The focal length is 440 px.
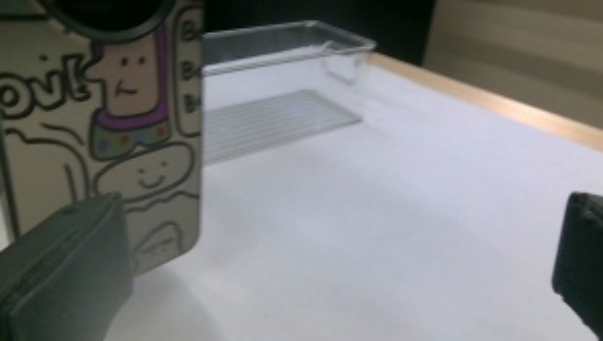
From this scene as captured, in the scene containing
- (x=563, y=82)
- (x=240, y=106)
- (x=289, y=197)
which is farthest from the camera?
(x=563, y=82)

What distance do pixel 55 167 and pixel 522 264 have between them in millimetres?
239

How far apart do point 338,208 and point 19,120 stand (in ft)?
0.66

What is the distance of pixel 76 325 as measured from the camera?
69 mm

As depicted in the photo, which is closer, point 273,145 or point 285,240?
point 285,240

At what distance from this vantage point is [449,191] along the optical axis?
31.6cm

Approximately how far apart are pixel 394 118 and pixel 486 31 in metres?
1.30

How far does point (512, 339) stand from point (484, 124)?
0.26 metres

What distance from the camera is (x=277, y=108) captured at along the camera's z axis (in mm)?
360

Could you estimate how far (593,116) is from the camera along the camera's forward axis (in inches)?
53.68

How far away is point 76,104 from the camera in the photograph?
146mm

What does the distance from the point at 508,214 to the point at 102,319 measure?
0.905 ft

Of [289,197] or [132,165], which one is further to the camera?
[289,197]

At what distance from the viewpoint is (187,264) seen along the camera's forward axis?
0.24m

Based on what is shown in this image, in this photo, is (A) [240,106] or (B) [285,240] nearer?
(B) [285,240]

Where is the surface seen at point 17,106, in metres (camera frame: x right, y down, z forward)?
(-0.086, -0.019, 0.133)

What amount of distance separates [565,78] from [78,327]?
5.282 feet

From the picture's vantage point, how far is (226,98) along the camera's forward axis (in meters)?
0.33

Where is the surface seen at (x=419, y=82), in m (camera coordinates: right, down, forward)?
(0.154, -0.115, 0.579)

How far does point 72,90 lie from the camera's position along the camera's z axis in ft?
0.47

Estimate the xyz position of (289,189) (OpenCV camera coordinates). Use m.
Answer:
(-0.009, 0.014, 0.315)

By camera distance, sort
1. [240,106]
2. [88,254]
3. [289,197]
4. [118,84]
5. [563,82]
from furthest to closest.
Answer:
[563,82], [240,106], [289,197], [118,84], [88,254]

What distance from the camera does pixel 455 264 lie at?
249 millimetres
